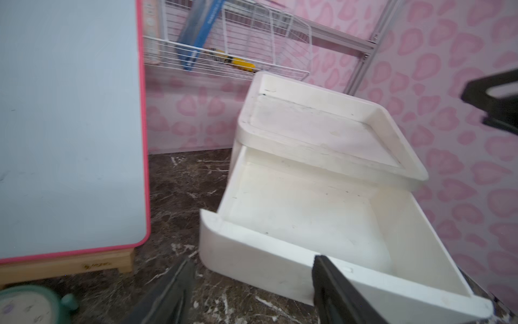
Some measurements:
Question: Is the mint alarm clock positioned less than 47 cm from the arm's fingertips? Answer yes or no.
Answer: yes

